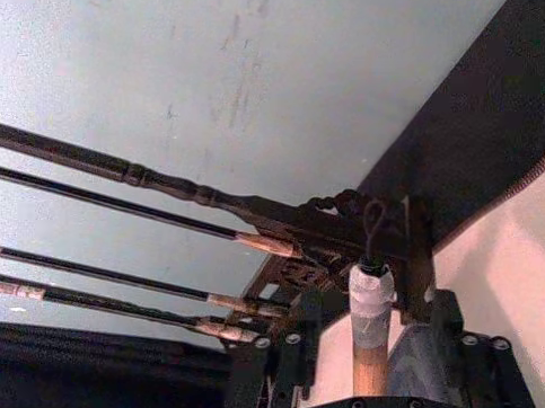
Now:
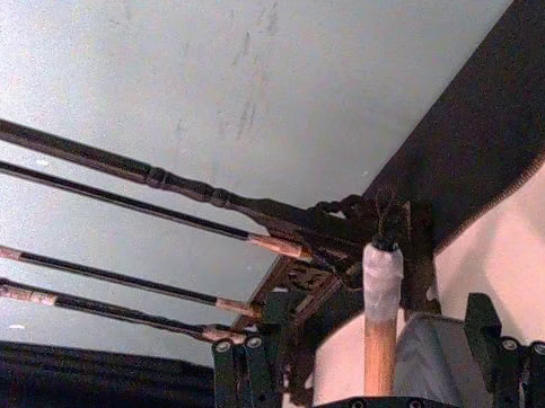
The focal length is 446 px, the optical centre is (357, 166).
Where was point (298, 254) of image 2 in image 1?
[289, 253]
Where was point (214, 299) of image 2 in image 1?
[206, 294]
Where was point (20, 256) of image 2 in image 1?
[1, 252]
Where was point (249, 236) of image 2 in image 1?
[237, 235]
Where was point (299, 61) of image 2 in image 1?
[292, 45]
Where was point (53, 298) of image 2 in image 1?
[41, 291]
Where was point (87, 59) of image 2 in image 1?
[69, 43]
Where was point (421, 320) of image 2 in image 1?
[417, 332]
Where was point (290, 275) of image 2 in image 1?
[283, 272]
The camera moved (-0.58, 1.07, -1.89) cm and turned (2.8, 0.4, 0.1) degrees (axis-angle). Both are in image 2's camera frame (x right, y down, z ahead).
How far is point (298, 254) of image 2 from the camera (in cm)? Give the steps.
In image 1: (289, 253)
Lens distortion: small
Without the rotation = (289, 253) rotated by (-2.8, -0.4, -0.1) degrees = (285, 276)
Parallax in y = 276 - 254 = 22 px
Pixels from centre = 276 - 166 = 110 px
Depth = (focal length * move down - pixels from centre * move ahead) / parallax = (446 * 1.07 - 110 * (-1.89)) / 22 = (477.22 - (-207.9)) / 22 = 685.12 / 22 = 31.1 cm
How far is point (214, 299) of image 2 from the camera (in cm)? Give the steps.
In image 1: (206, 294)
Lens distortion: small
Without the rotation = (206, 294) rotated by (-2.8, -0.4, -0.1) degrees = (200, 319)
Parallax in y = 319 - 299 = 20 px
Pixels from centre = 319 - 166 = 153 px
Depth = (focal length * move down - pixels from centre * move ahead) / parallax = (446 * 1.07 - 153 * (-1.89)) / 20 = (477.22 - (-289.17)) / 20 = 766.39 / 20 = 38.3 cm
